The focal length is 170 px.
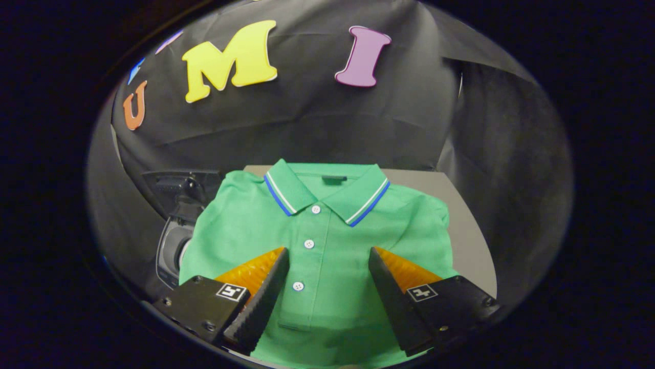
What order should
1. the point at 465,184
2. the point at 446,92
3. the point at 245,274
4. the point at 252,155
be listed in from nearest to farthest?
the point at 245,274
the point at 446,92
the point at 465,184
the point at 252,155

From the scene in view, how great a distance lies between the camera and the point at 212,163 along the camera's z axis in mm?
569

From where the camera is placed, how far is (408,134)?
521 mm

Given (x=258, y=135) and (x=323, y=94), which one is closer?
(x=323, y=94)

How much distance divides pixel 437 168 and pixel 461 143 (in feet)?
0.551

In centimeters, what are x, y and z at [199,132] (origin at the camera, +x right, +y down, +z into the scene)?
(-51.6, -23.7, 44.5)

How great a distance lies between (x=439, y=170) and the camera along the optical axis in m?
0.561

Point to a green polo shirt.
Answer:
[327,241]

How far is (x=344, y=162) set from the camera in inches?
26.08

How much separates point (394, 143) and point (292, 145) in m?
0.380

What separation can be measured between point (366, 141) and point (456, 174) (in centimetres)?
38.6

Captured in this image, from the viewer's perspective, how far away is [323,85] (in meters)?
0.419

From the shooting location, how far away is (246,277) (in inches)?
3.29

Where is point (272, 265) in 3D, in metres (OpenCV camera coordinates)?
(-0.045, 0.069, 0.105)

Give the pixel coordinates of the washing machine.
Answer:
[171, 246]

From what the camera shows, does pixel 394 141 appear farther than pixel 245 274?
Yes

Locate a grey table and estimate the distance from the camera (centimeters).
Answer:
(465, 225), 14.4 centimeters

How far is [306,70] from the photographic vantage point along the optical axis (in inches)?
14.52

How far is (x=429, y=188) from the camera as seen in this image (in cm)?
19.6

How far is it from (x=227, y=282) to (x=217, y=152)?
654mm
